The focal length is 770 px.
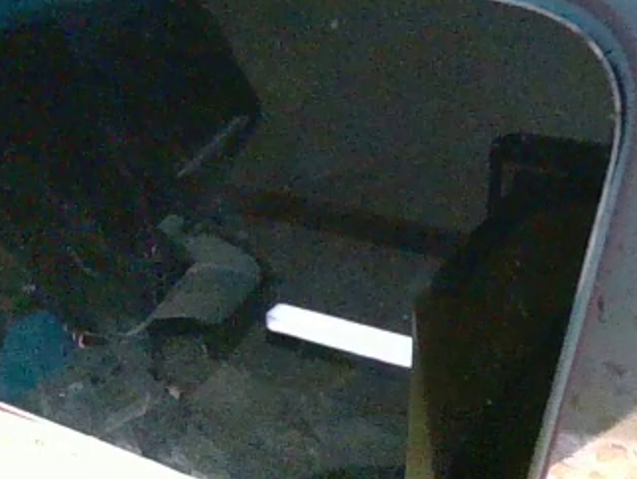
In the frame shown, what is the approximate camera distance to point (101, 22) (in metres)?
0.099

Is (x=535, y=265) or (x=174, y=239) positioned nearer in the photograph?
(x=535, y=265)

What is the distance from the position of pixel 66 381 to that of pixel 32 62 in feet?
0.159

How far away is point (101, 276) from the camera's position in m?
0.114

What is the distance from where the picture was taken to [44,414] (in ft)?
0.433

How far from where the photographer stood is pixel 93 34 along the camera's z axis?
0.100 m

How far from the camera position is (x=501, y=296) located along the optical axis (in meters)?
0.089

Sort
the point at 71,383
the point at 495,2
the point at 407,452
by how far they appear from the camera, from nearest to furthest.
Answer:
the point at 495,2 → the point at 407,452 → the point at 71,383

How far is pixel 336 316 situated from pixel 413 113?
0.029 metres

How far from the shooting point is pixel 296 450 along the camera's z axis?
11.2 cm

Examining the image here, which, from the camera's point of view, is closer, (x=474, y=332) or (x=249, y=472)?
(x=474, y=332)

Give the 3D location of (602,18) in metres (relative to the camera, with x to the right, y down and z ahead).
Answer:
(0.032, -0.025, 0.082)

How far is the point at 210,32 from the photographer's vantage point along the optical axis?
0.309 feet

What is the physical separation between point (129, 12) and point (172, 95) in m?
0.011

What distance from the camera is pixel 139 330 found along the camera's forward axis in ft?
0.377

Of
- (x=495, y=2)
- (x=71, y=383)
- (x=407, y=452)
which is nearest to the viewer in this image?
(x=495, y=2)

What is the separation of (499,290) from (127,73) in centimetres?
5.3

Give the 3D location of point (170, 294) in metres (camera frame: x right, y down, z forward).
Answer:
(-0.020, 0.008, 0.110)

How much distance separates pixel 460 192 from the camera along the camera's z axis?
8.8 centimetres

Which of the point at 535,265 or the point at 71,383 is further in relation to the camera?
the point at 71,383

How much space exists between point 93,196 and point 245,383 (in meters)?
0.033

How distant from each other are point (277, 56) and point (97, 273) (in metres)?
0.043

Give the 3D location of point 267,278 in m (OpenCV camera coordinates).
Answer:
(-0.006, 0.005, 0.104)
